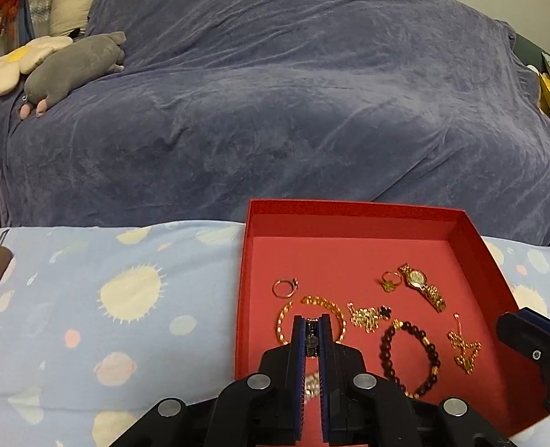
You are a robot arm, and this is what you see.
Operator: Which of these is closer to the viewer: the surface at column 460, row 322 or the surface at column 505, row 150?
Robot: the surface at column 460, row 322
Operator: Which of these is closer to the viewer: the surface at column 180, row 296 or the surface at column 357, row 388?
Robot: the surface at column 357, row 388
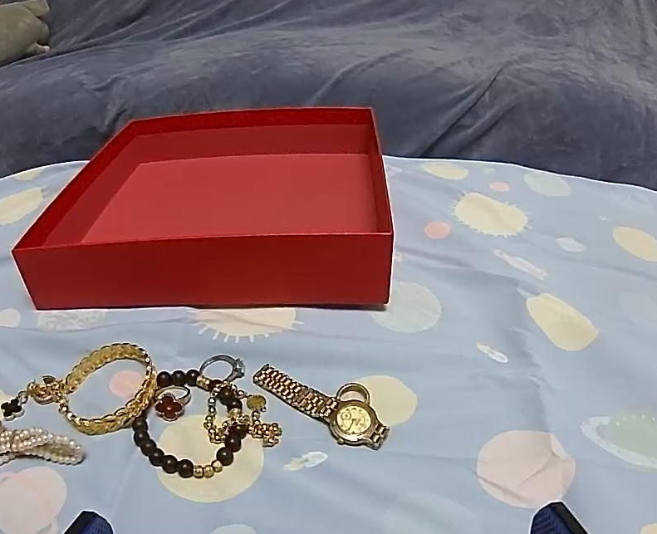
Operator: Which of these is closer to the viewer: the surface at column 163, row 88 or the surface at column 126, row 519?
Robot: the surface at column 126, row 519
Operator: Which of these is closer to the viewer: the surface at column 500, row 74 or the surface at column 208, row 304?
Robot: the surface at column 208, row 304
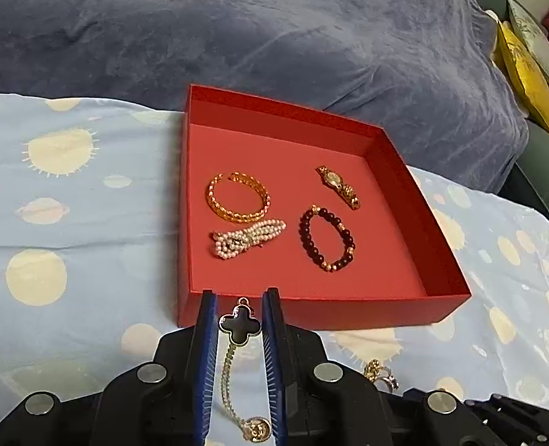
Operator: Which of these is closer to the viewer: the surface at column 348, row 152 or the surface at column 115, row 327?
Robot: the surface at column 115, row 327
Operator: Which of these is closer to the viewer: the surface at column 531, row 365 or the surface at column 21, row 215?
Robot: the surface at column 21, row 215
